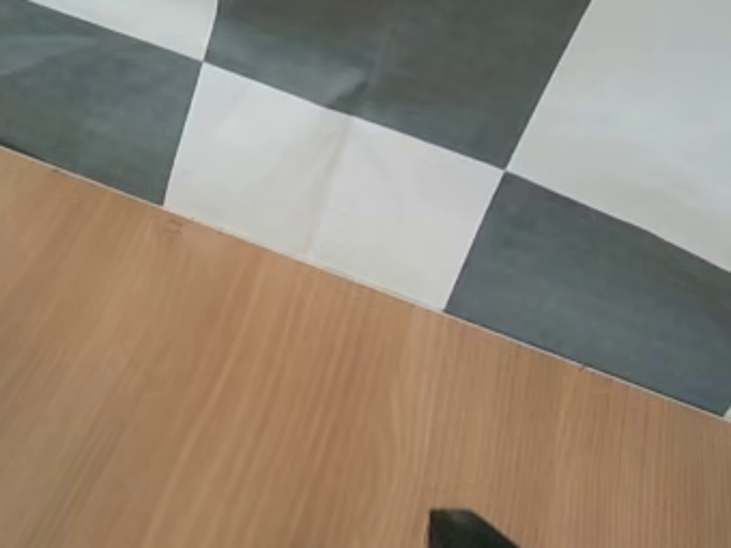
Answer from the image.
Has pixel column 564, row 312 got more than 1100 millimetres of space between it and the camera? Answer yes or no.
no
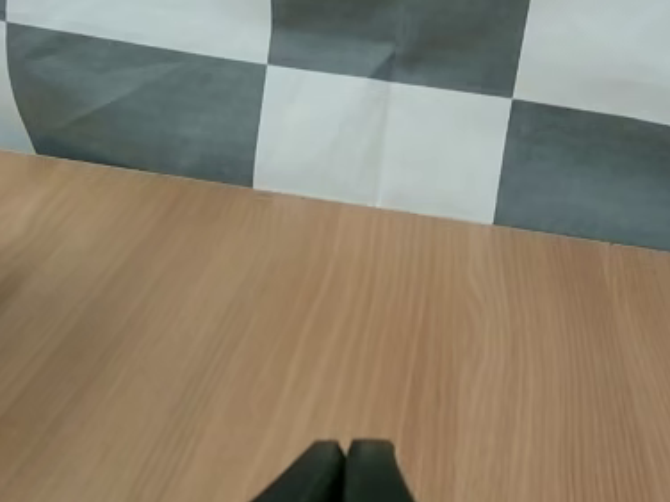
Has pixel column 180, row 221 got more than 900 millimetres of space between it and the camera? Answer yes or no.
no
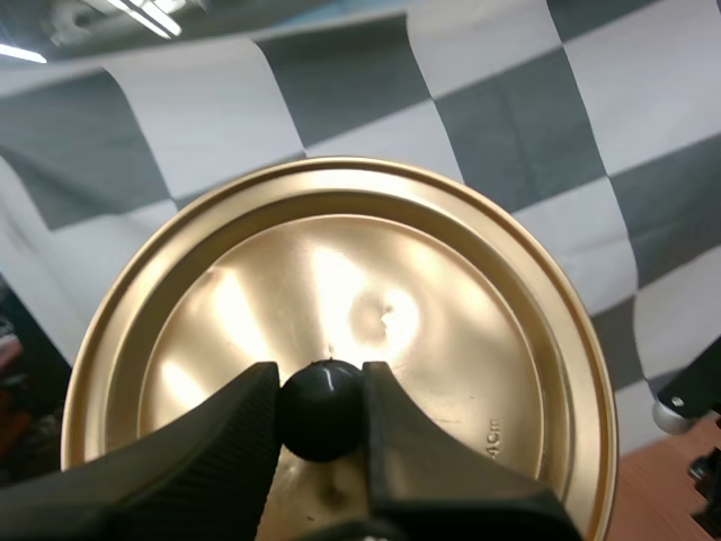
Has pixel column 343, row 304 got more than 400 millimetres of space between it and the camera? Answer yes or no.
no
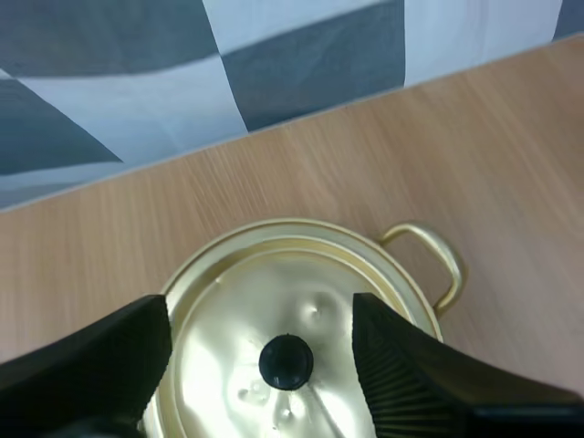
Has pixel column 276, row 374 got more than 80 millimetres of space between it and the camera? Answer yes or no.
yes
